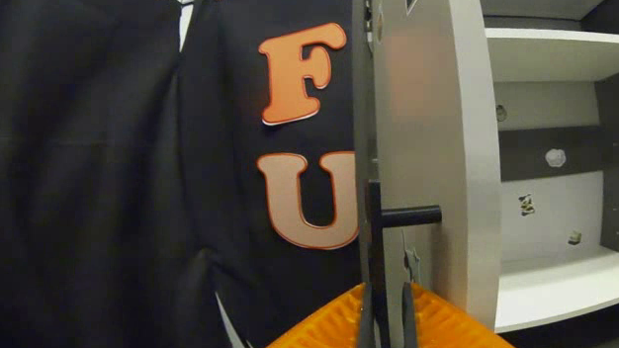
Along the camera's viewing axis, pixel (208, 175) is 83.0 cm out.
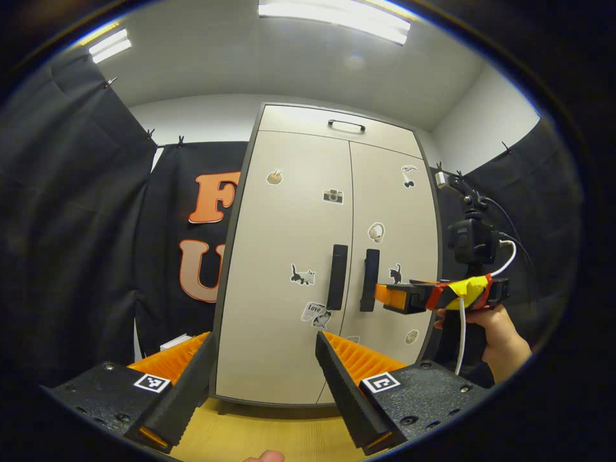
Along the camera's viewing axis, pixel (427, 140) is 212.6 cm out.
